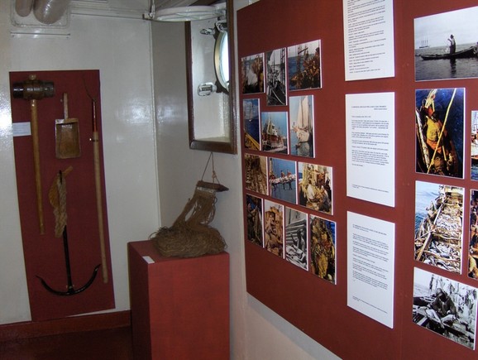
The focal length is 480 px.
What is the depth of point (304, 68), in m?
1.630
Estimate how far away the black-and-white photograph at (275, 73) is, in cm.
181.6
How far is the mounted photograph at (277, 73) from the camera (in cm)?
181.6
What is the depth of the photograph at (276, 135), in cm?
186.1
